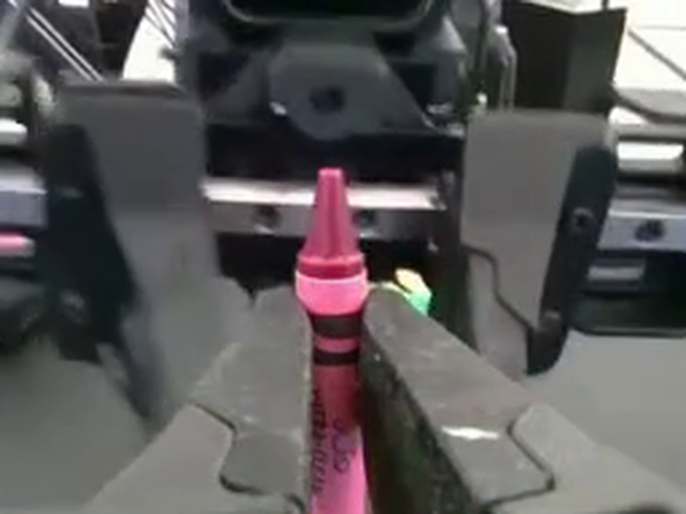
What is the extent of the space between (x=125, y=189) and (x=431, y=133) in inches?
2.52

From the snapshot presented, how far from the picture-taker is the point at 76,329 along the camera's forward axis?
0.541 feet

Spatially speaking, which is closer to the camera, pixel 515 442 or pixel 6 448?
pixel 515 442

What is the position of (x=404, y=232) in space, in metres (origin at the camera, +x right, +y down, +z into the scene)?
(0.012, -0.005, 0.177)

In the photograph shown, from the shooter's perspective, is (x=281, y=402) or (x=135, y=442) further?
(x=135, y=442)

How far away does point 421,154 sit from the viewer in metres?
0.180

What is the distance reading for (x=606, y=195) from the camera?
170 millimetres

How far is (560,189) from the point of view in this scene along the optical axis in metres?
0.164

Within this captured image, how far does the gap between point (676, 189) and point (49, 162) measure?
13.0 centimetres

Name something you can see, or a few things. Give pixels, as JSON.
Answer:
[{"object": "pink crayon", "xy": [329, 340]}]

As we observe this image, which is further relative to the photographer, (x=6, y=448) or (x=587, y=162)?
(x=6, y=448)

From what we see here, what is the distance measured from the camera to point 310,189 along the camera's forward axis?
17.8cm

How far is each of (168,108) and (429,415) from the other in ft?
0.311

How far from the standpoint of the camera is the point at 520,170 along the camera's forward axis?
0.163 meters

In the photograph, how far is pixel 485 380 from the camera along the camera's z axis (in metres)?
0.084

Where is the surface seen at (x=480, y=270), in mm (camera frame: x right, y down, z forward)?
(23, 2, 157)

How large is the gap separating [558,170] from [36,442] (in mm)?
281

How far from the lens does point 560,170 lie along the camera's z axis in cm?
16.4
